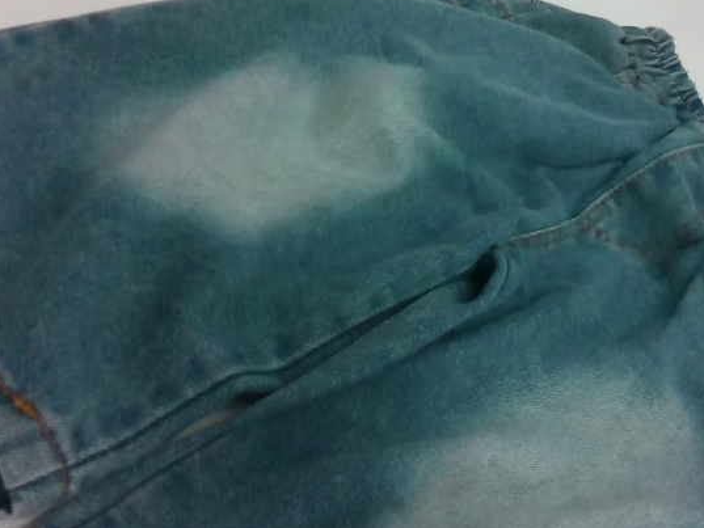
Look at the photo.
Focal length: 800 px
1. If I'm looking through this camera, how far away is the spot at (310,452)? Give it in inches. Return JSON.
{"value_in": 10.6}
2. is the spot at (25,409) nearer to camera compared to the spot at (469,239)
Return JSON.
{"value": true}
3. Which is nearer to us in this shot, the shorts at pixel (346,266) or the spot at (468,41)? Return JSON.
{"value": "shorts at pixel (346,266)"}
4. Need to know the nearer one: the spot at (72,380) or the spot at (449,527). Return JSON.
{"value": "spot at (72,380)"}
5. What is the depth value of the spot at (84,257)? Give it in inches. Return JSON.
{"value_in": 10.6}
